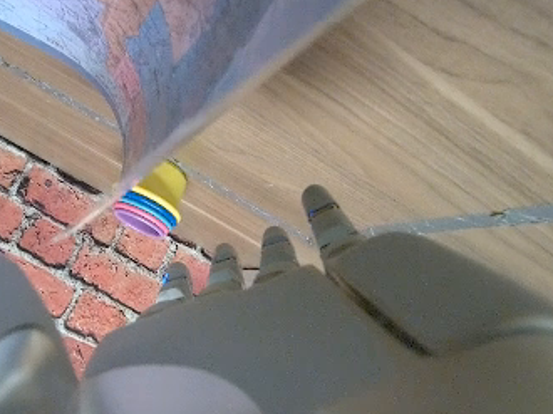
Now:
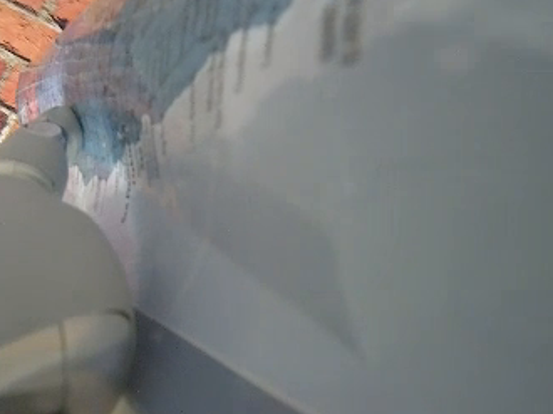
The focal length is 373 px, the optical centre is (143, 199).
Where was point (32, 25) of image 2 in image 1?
out of view
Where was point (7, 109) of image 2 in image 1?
out of view
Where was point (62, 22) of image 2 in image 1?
out of view
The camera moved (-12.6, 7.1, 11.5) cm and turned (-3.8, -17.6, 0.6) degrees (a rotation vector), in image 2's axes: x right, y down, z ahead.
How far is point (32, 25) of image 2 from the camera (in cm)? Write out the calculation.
In image 1: out of view, so can't triangulate
Depth by eye ≈ 57.0 cm
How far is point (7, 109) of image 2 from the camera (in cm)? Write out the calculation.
In image 1: out of view, so can't triangulate
Depth by eye ≈ 56.1 cm
